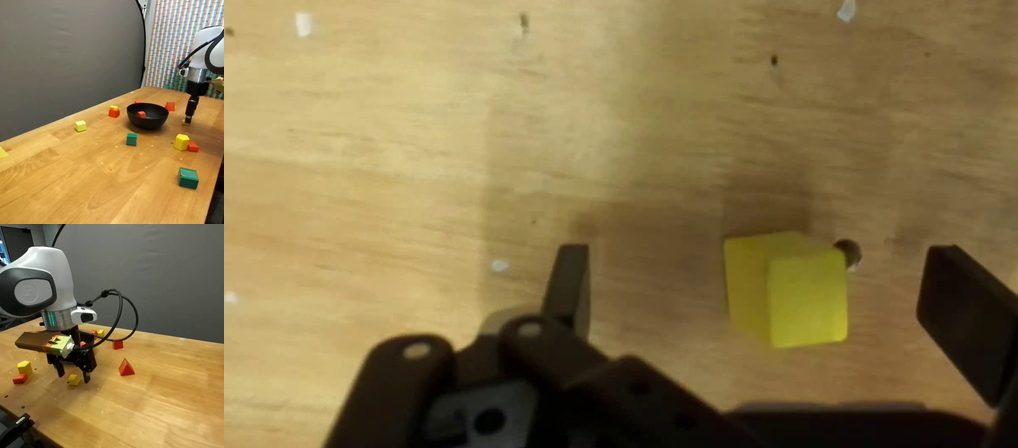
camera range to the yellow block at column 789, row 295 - 16 centimeters
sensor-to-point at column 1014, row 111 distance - 16 centimeters
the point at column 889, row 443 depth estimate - 9 centimeters
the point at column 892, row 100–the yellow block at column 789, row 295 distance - 6 centimeters
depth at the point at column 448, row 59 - 17 centimeters
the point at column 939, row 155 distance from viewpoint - 17 centimeters
